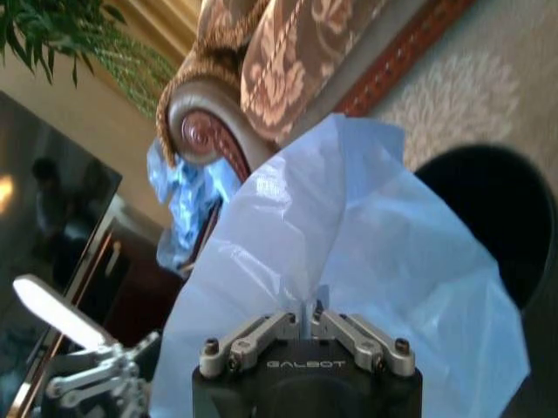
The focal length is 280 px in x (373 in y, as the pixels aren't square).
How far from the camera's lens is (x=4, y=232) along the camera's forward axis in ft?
5.716

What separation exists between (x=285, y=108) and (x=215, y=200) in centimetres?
80.5

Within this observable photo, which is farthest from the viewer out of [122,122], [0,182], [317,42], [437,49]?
[122,122]

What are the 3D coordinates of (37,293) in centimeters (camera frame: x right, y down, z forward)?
(-115.4, 27.9, 133.4)

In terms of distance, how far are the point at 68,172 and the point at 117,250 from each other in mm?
508

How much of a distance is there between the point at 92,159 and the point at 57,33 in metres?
0.646

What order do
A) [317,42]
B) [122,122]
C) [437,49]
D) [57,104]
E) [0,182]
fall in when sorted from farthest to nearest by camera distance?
[122,122] > [57,104] > [0,182] > [437,49] > [317,42]

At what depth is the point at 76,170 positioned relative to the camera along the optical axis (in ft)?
6.463

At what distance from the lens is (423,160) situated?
2.492 feet

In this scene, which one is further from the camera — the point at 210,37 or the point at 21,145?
the point at 21,145

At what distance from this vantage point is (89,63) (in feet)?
6.337

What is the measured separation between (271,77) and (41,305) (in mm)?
1407

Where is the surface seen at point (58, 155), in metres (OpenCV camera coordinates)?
(-1.515, -0.302, 1.915)

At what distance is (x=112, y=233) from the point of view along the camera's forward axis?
2043 mm

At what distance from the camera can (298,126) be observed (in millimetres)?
988

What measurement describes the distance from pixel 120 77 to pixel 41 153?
0.648 m

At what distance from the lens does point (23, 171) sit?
1.809 meters

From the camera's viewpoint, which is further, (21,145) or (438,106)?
(21,145)

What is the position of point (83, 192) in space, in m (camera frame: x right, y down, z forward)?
(-1.399, -0.120, 1.987)

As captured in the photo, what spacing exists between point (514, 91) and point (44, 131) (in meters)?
2.451

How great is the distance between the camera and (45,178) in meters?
1.869

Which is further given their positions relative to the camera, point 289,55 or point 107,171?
point 107,171

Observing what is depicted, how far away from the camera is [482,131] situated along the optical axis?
25.72 inches
